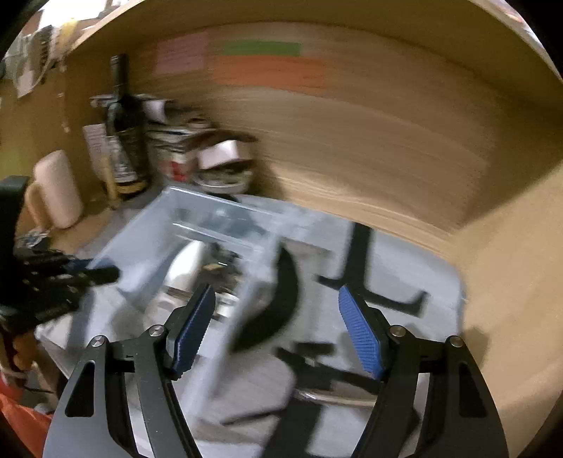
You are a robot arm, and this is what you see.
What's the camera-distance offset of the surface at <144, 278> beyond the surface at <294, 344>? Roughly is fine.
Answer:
3 cm
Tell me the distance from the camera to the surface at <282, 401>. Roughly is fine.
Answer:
16 cm
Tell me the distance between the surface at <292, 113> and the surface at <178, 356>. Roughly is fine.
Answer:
37 cm
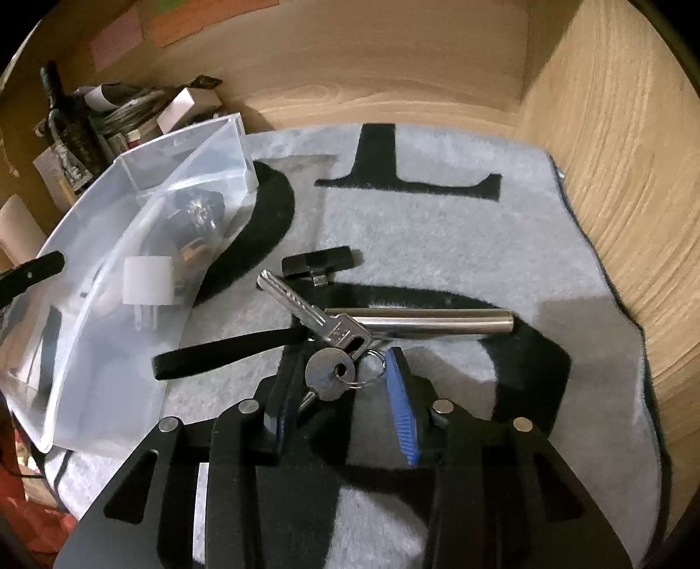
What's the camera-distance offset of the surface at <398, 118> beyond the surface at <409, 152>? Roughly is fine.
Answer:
6 cm
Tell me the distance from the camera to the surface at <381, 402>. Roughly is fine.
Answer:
11 cm
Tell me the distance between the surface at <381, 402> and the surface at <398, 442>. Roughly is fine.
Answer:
2 cm
